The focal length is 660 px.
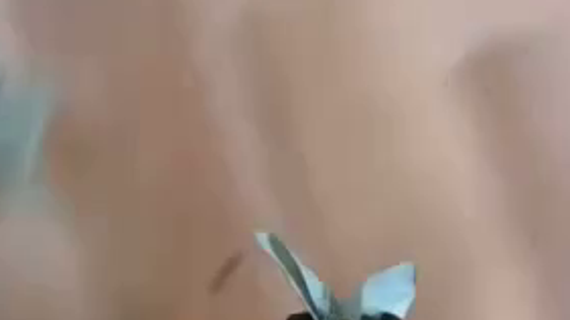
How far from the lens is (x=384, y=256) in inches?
5.84

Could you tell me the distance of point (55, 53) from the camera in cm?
14.5

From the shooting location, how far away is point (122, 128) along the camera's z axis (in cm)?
14.4

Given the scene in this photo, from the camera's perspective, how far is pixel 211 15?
15.2 cm

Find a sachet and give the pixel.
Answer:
(386,292)

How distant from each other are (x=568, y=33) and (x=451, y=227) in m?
0.06

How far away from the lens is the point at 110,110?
5.70 inches

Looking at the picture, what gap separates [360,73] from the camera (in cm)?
15.5

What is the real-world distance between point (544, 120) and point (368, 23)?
48 millimetres

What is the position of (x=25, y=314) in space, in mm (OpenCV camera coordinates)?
(-54, 32, 134)

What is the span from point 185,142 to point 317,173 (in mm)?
30

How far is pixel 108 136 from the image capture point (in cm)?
14.4

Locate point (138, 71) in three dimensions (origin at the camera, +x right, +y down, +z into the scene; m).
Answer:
(-0.032, -0.019, 0.147)

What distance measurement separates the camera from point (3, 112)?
14.1 centimetres

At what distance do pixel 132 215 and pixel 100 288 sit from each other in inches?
0.67

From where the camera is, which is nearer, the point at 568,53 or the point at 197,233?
the point at 197,233
